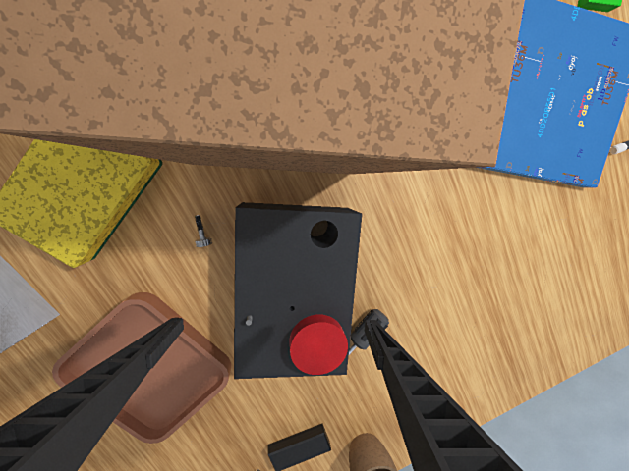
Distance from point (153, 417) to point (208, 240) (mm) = 199
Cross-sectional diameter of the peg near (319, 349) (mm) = 49
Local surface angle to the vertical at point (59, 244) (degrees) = 90
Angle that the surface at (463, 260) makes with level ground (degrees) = 0
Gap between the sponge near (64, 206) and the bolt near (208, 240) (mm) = 47
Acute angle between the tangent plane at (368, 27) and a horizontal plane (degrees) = 0
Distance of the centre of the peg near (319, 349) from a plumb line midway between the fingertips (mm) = 73
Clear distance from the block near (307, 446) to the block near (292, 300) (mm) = 98
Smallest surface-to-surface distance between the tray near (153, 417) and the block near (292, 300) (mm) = 16
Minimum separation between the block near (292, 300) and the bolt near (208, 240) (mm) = 25
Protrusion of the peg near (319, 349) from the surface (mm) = 14
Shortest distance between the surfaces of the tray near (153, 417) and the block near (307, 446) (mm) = 95
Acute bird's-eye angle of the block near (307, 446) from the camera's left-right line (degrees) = 18
